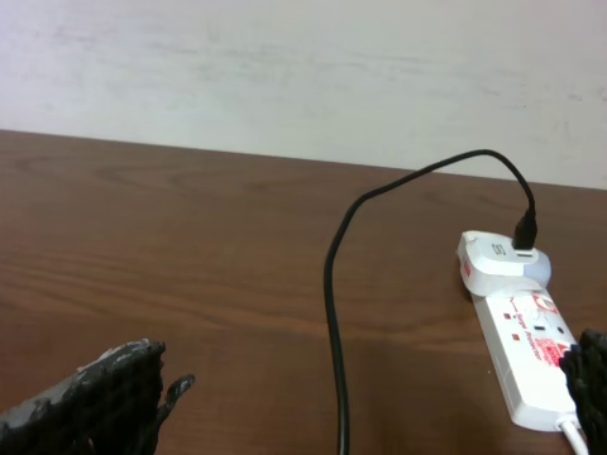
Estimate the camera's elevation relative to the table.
24.5 centimetres

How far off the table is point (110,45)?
13.7 centimetres

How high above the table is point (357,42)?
16.8 centimetres

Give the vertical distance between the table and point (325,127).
4.9 centimetres

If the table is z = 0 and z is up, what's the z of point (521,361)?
2.3 centimetres

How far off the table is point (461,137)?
5.4 centimetres

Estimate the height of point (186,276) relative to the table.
0.0 centimetres

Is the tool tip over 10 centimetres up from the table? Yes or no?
yes

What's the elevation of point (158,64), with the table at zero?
11.7 centimetres

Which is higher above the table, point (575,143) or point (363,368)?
point (575,143)

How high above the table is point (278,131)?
3.8 centimetres

